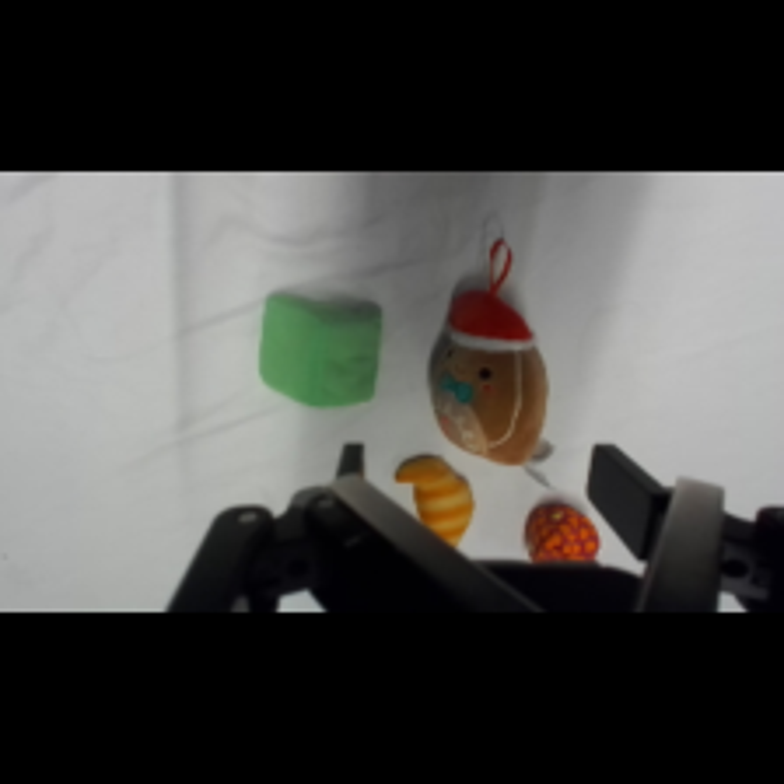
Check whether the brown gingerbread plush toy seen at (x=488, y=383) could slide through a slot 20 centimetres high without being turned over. yes
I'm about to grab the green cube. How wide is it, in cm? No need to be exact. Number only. 10
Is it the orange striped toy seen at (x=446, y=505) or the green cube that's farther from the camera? orange striped toy
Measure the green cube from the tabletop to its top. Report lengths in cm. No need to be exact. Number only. 4
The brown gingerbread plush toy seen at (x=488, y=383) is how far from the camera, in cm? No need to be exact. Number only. 32
